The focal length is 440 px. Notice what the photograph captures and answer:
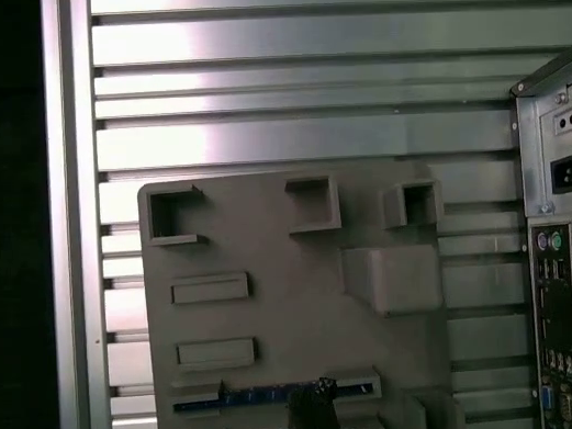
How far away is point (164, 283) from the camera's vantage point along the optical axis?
0.31 meters

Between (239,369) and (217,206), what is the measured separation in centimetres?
11.9

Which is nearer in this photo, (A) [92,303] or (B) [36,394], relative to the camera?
(A) [92,303]

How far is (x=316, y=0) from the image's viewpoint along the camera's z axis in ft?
1.11

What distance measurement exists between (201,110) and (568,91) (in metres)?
0.26

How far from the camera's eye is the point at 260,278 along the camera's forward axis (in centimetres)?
31.3

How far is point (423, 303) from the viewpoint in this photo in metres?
0.18

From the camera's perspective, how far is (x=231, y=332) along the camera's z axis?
12.16 inches

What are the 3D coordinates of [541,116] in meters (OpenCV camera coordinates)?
(0.190, -0.072, 0.324)

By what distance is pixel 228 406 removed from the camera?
0.938 ft

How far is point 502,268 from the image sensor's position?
1.078 ft

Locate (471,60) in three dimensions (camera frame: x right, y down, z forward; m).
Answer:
(0.144, -0.119, 0.342)

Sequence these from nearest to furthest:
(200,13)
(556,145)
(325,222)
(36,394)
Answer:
1. (325,222)
2. (556,145)
3. (200,13)
4. (36,394)

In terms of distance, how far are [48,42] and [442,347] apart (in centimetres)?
37.2

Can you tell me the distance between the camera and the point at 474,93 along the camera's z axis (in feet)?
1.11

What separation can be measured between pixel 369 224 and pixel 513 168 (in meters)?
0.12

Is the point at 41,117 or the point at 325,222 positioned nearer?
the point at 325,222

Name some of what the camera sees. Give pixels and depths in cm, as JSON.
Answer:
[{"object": "grey tray", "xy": [295, 300], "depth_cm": 31.3}]
